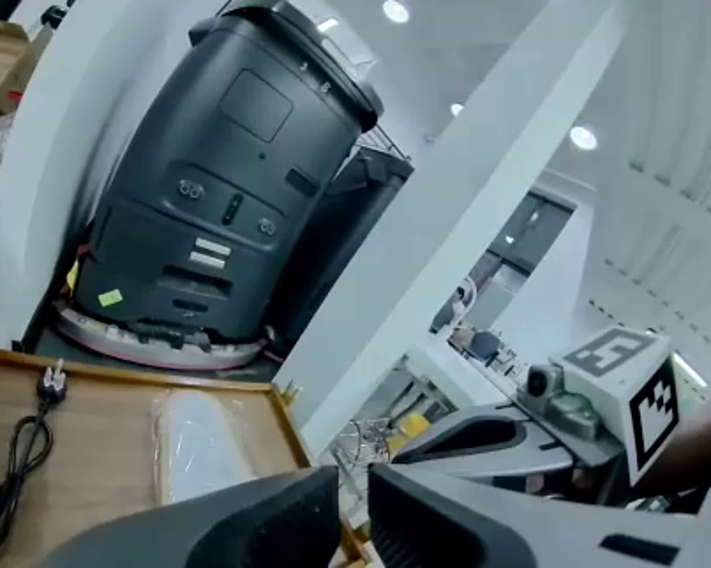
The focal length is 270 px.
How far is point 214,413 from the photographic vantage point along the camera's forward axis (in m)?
0.273

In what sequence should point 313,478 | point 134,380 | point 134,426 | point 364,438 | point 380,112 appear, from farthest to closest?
1. point 364,438
2. point 380,112
3. point 134,380
4. point 134,426
5. point 313,478

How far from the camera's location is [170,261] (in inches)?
24.40

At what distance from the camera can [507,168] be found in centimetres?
64.8

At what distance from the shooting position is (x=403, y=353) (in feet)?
2.696

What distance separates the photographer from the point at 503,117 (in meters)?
0.662

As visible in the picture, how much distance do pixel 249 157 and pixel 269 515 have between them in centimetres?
73.6

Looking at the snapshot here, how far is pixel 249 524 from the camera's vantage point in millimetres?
54

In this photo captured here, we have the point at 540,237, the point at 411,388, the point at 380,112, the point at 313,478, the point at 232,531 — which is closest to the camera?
the point at 232,531

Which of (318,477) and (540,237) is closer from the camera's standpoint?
(318,477)

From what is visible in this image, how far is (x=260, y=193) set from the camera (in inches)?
27.44

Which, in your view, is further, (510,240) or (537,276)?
(510,240)

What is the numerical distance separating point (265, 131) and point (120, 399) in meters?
0.649

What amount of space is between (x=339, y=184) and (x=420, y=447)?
1157 mm

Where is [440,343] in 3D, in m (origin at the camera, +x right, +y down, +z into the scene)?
(0.413, 0.277, 1.232)

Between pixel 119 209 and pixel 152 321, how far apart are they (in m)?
0.320

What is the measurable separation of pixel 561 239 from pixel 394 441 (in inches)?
234.71

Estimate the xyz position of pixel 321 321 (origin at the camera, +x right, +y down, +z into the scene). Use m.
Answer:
(-0.106, 0.117, 0.827)

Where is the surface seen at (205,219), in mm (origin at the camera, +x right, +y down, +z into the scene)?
(-378, -176, 637)

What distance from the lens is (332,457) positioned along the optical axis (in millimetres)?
976

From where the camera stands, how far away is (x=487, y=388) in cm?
105.0

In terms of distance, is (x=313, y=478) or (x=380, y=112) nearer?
(x=313, y=478)

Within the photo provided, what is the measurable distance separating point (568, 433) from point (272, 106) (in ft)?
2.583
